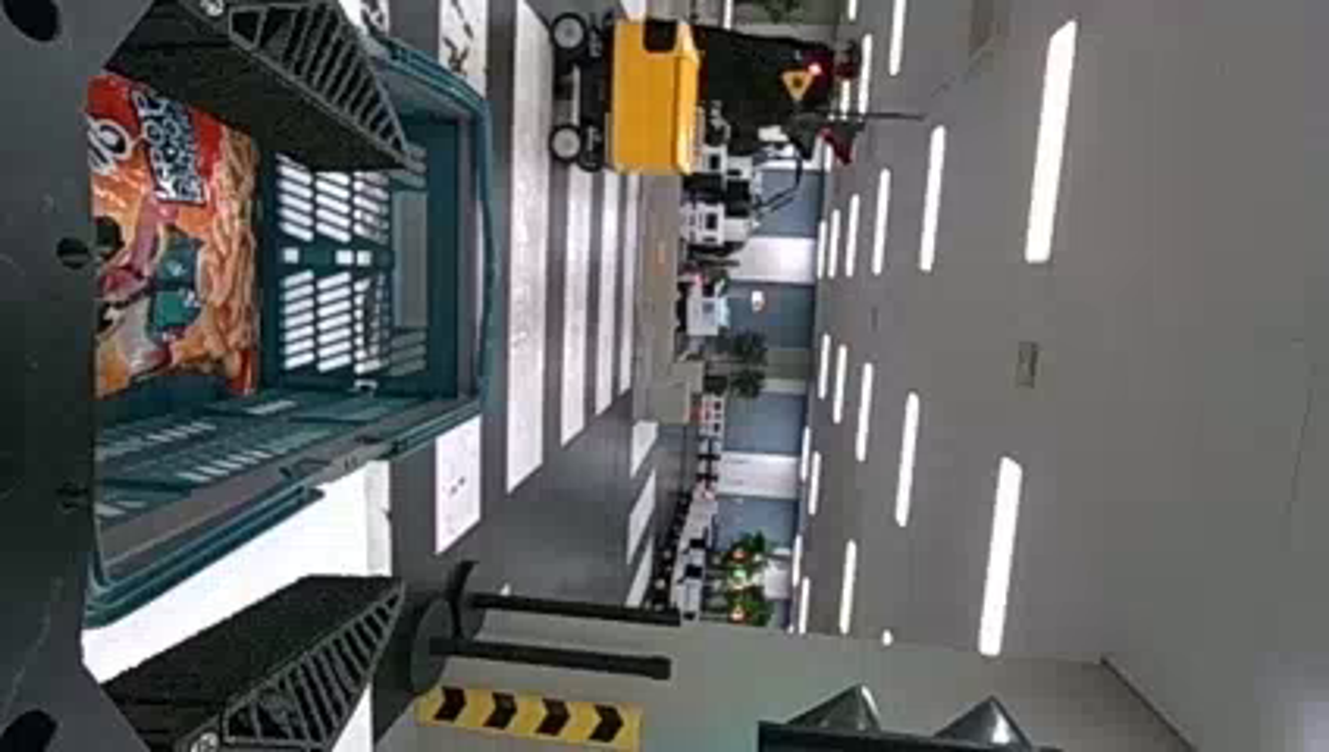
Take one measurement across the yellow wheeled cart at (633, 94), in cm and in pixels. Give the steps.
Physical size ≈ 61.7 cm
Edge pixels: (578, 92), (697, 97)
Apparent size = √((697 - 578)² + (97 - 92)²) = 119 px
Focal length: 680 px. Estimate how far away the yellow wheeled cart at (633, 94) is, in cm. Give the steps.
Distance = focal length · physical size / apparent size = 680 · 61.7 / 119 = 352.6 cm
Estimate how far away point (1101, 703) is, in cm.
255.0
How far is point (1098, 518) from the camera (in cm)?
299.4
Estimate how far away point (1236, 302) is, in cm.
226.1
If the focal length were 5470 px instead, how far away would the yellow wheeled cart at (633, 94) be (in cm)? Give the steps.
Distance = focal length · physical size / apparent size = 5470 · 61.7 / 119 = 2836.1 cm
